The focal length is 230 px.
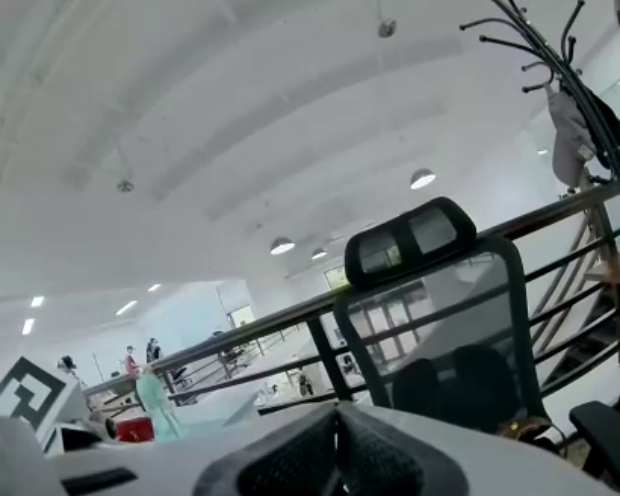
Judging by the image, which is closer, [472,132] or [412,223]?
[412,223]

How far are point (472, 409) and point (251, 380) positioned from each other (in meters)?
0.883

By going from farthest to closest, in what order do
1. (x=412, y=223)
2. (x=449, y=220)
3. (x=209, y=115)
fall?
(x=209, y=115), (x=412, y=223), (x=449, y=220)

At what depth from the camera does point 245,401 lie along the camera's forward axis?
28.22 inches

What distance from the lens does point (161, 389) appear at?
54.2 cm

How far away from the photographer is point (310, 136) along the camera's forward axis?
3.768 m

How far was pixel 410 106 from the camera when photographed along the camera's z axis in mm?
3423

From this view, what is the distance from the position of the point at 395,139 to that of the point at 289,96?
2.046 meters

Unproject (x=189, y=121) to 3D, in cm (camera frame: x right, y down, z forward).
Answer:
(-155.2, -166.4, 272.0)

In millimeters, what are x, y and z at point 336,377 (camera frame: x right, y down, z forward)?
(98, 508, 795)

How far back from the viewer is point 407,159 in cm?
414.0

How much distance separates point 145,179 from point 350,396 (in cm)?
388.5

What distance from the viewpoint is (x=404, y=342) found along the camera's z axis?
517mm

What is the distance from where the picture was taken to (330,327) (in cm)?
85.6

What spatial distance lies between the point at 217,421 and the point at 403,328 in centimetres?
66.9

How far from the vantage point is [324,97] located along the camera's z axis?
10.385ft

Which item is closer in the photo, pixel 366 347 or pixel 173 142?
pixel 366 347

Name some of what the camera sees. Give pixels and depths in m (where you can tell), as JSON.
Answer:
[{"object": "chair", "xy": [455, 318], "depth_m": 0.468}, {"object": "bag", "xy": [536, 431]}]
